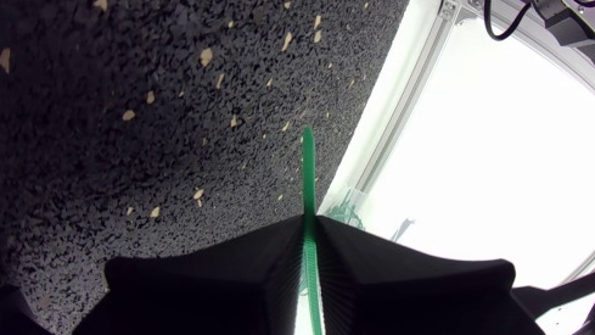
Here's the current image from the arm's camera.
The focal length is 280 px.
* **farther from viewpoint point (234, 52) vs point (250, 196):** point (250, 196)
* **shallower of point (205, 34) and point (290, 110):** point (205, 34)
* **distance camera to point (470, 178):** 0.586 metres
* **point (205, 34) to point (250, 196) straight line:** 0.101 metres
